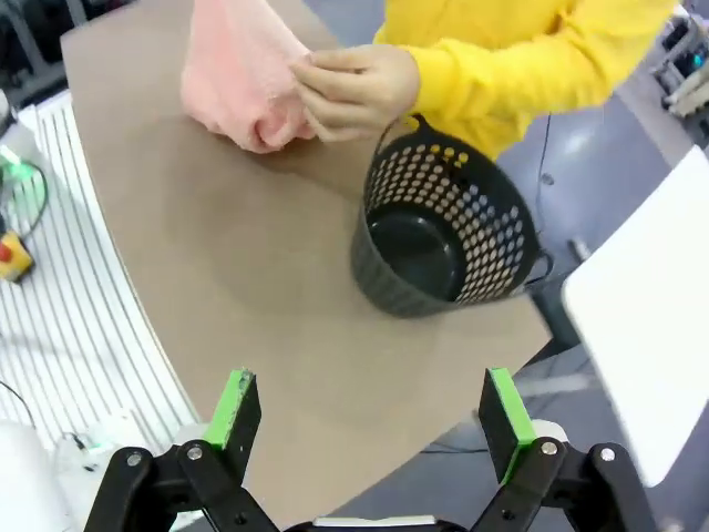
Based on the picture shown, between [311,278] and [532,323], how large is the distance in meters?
0.418

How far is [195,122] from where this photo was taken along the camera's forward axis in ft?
2.221

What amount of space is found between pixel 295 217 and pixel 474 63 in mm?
376

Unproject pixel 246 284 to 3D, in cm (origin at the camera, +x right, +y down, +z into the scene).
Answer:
(-17.0, 1.7, 61.2)

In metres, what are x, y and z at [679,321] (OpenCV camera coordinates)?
(0.880, 0.132, 0.831)

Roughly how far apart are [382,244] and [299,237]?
14.0cm

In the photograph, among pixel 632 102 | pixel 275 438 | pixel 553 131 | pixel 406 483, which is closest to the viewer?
pixel 275 438

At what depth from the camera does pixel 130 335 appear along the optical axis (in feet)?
2.200

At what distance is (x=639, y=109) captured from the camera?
2663 mm

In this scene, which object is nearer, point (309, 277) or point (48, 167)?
point (309, 277)

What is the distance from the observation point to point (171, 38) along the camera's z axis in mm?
731

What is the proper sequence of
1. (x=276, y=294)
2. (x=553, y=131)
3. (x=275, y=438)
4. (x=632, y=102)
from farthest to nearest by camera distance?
(x=632, y=102), (x=553, y=131), (x=276, y=294), (x=275, y=438)

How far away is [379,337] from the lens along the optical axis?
634 mm

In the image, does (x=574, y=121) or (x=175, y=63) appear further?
(x=574, y=121)

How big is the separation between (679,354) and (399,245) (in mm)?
840

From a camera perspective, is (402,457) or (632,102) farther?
(632,102)

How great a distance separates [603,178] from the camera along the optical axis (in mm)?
2143

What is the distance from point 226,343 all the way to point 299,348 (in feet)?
0.367

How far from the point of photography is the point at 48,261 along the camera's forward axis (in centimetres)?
66.7

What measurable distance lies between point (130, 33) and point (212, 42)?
426 millimetres

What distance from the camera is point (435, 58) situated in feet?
1.347

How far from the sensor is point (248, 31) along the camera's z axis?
0.467 m

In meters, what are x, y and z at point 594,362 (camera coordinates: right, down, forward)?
(0.511, 0.192, 0.741)
